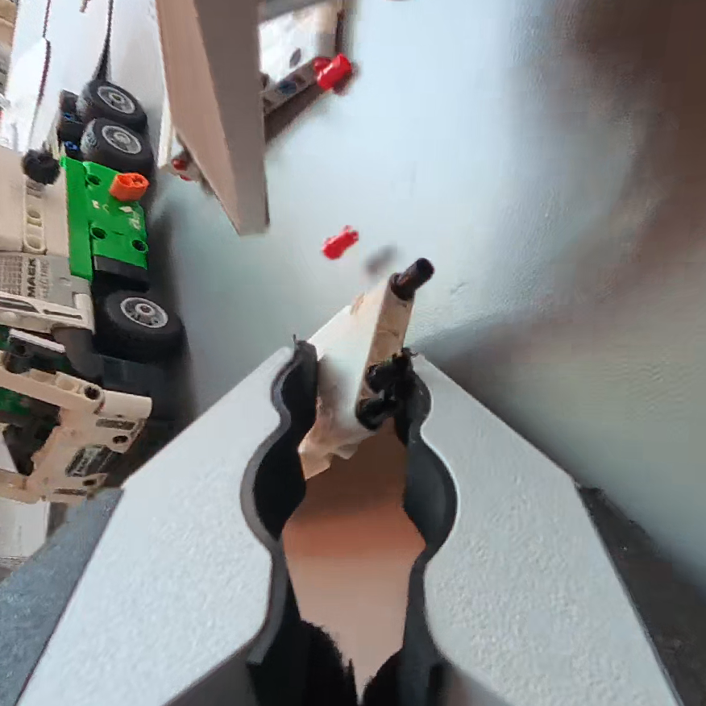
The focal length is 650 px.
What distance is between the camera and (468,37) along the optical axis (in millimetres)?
163

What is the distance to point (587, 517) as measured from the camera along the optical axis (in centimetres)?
8.8

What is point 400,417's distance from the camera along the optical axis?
0.422 ft

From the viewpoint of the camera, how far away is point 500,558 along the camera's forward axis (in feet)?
0.27

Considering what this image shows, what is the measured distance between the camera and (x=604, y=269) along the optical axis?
0.12 metres

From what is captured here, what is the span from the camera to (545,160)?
137mm

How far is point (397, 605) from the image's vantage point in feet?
0.46
